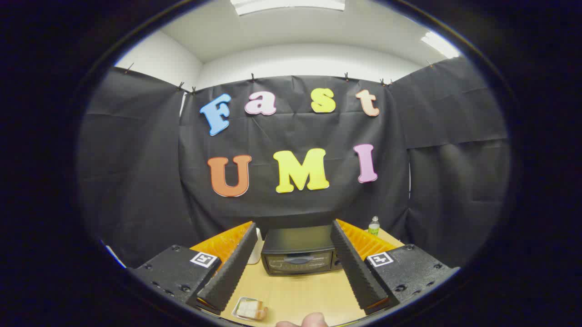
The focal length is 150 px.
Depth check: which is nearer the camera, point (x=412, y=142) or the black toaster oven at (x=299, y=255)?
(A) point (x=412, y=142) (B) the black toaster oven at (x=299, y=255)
(B)

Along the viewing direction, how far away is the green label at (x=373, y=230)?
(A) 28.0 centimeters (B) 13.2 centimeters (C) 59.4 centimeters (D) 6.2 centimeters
(C)

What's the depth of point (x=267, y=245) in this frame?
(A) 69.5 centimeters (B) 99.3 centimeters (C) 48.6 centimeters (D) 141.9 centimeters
(C)

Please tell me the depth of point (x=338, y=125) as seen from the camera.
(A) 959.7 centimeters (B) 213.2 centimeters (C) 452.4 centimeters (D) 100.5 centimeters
(D)

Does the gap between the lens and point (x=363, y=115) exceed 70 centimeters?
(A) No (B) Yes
(B)

